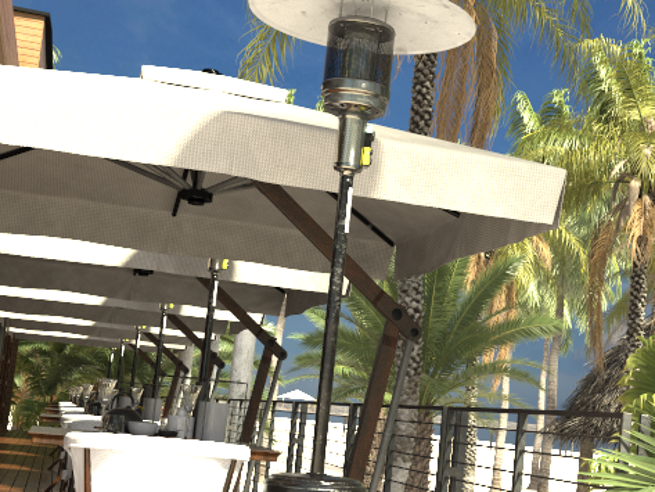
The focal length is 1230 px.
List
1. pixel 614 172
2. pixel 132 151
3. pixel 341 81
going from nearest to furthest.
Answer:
pixel 341 81
pixel 132 151
pixel 614 172

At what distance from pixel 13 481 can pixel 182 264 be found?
5.79m

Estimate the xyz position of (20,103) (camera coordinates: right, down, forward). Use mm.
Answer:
(-959, -445, 4048)

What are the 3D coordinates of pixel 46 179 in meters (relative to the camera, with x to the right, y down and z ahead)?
(-1.35, -0.32, 6.22)

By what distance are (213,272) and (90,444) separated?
2.98m

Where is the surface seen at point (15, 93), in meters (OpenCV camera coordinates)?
(-0.97, -0.48, 4.05)

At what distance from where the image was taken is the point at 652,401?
12.1 m

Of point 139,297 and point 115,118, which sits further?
point 139,297

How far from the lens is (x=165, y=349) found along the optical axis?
15276mm

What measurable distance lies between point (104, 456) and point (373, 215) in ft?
8.56

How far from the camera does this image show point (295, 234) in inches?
261

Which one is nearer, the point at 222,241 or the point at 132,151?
the point at 132,151

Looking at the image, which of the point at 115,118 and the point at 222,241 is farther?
the point at 222,241

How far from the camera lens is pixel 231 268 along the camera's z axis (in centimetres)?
754

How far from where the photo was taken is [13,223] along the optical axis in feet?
20.8

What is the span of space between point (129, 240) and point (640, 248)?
51.8ft

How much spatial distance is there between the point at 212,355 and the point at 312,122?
25.5 feet

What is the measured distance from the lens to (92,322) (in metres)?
14.0

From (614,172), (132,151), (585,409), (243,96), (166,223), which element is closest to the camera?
(132,151)

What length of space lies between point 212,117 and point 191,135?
93 millimetres

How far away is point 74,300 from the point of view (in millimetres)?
10650

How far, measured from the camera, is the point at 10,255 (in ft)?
31.4

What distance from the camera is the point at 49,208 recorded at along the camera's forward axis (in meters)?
6.39
